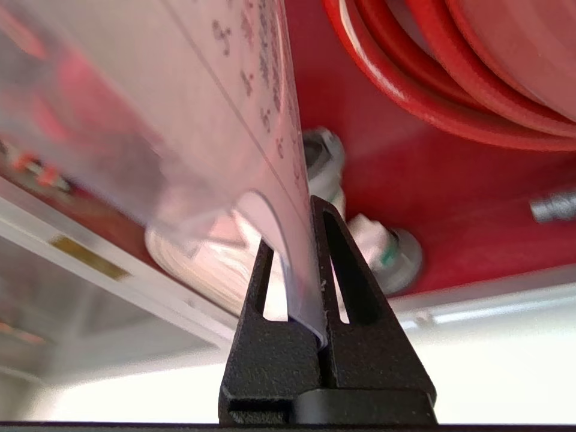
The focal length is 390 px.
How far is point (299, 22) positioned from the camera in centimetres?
35.0

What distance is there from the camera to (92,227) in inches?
16.58

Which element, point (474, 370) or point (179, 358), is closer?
point (474, 370)

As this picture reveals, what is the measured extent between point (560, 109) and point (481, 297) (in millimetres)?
257

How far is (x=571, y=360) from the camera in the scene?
0.38 metres

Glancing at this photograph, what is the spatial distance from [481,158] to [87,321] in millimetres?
608

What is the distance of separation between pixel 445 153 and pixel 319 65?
0.683 ft

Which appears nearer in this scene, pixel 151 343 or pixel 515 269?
pixel 515 269

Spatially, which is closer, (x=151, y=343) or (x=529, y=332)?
(x=529, y=332)

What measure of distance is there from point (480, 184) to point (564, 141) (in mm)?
231

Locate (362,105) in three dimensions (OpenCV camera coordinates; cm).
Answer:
(8.1, -12.4, 44.1)

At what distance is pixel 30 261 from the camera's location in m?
0.44

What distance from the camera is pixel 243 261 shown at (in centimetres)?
49.0

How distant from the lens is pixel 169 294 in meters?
0.48

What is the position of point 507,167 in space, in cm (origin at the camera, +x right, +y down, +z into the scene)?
(27.3, -6.1, 49.9)

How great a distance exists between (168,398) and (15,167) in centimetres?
52.2

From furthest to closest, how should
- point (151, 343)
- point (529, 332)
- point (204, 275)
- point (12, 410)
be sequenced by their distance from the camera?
point (12, 410), point (151, 343), point (204, 275), point (529, 332)

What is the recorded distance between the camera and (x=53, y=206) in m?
0.39

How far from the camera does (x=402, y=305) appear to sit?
500 millimetres

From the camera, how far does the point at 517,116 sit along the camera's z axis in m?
0.26

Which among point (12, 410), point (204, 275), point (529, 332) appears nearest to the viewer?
point (529, 332)

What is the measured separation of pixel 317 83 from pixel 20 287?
459 millimetres

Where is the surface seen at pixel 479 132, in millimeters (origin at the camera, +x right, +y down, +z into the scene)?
(146, -64, 306)
